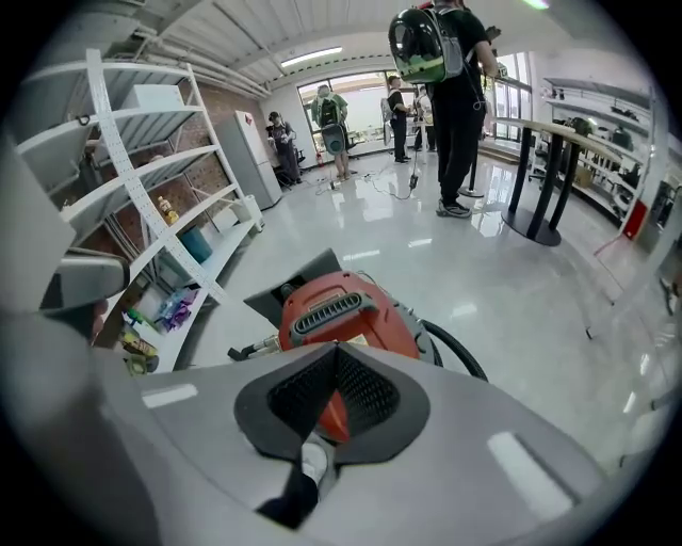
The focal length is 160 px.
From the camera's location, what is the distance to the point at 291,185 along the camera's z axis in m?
3.260

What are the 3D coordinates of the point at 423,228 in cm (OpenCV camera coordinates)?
(59.1, -30.4, 105.7)

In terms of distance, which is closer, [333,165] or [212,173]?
[212,173]

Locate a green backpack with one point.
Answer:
[441, 64]

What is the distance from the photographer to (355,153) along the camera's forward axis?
4.156m

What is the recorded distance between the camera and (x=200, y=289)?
87.0 centimetres

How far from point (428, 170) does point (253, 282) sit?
2785mm

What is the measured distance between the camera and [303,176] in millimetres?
3715

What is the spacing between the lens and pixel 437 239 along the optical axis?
0.945 metres

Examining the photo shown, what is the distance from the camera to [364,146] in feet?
13.264

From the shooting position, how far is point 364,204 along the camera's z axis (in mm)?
1569

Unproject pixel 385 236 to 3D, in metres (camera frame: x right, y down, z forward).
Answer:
(0.312, -0.248, 1.098)

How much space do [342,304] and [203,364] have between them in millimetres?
1043

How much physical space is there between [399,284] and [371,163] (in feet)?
10.974

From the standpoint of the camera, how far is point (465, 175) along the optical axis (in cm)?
84.8

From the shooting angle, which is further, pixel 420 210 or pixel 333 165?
pixel 333 165

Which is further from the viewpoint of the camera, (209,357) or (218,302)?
(218,302)

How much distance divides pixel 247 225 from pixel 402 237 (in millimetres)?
1500
